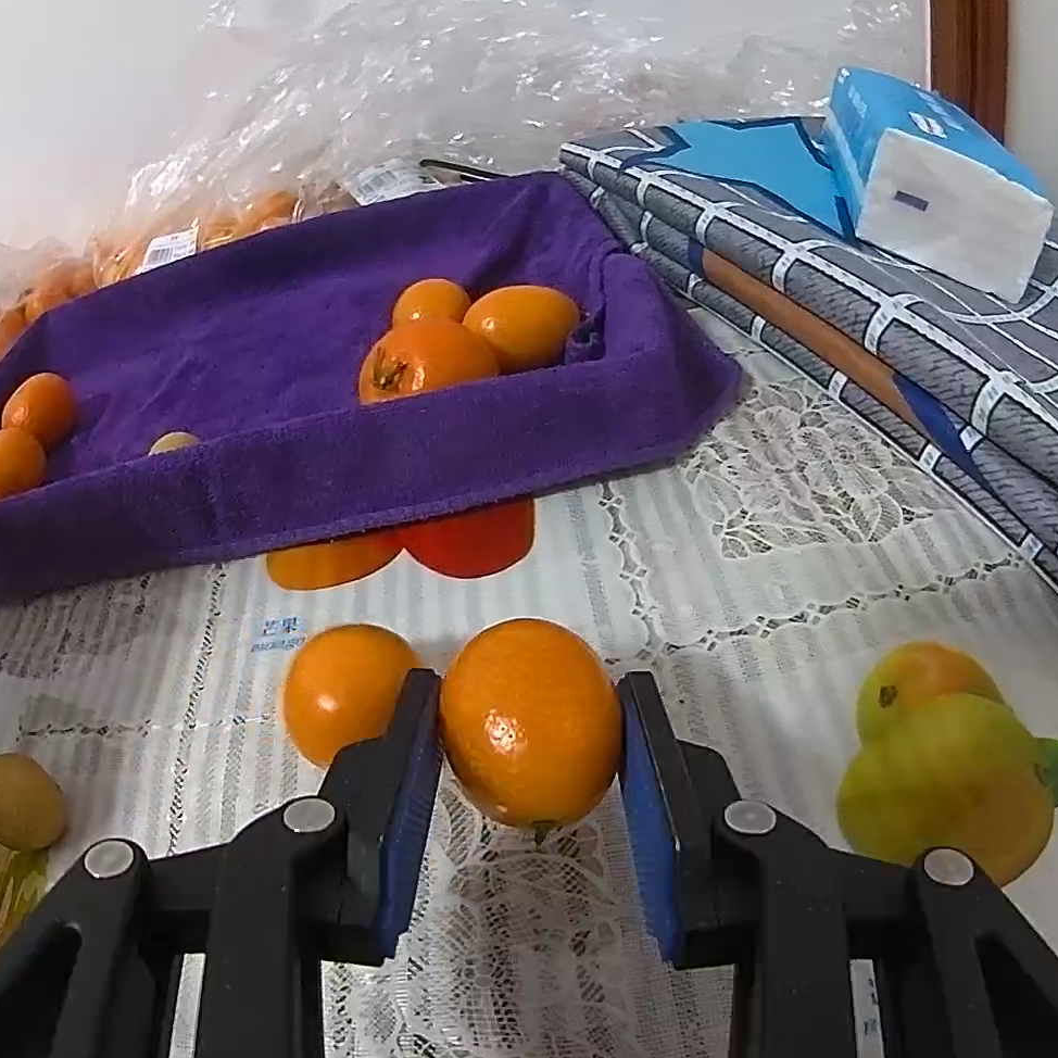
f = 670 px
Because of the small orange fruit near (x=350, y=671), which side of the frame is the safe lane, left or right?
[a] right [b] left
[a]
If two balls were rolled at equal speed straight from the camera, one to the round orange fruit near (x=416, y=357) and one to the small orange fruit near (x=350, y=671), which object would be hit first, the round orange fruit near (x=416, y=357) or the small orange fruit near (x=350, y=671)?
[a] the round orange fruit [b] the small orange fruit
[b]
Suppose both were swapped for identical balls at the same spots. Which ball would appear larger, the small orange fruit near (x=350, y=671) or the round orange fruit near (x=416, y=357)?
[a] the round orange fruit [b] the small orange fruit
[b]
